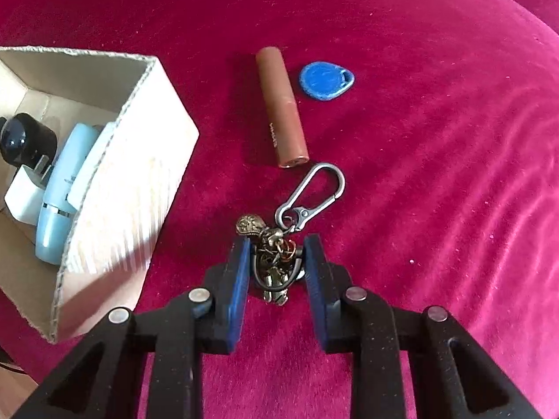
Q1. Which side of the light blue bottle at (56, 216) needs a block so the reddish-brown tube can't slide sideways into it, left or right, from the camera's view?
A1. Right.

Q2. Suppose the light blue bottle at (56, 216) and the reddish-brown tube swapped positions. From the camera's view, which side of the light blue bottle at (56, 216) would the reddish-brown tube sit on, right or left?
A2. Left.

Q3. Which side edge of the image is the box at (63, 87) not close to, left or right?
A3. Right.

